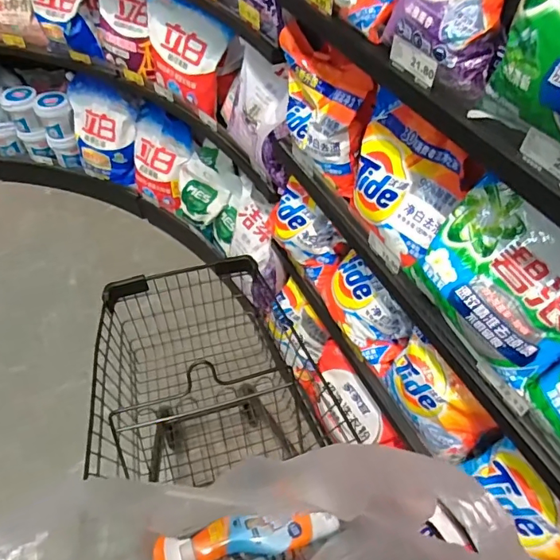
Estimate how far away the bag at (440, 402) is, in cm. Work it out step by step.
Edge pixels: (397, 356), (474, 448)
True size ≈ 22.9 cm
Apparent size = √((474 − 397)² + (448 − 356)²) = 120 px
Focal length ≈ 460 px
Distance = focal length × true size ÷ apparent size = 460 × 22.9 ÷ 120 = 87.8 cm
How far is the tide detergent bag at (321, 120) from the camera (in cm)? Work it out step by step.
Edge pixels: (292, 20), (348, 200)
True size ≈ 37.3 cm
Apparent size = √((348 − 292)² + (200 − 20)²) = 189 px
Distance = focal length × true size ÷ apparent size = 460 × 37.3 ÷ 189 = 90.8 cm
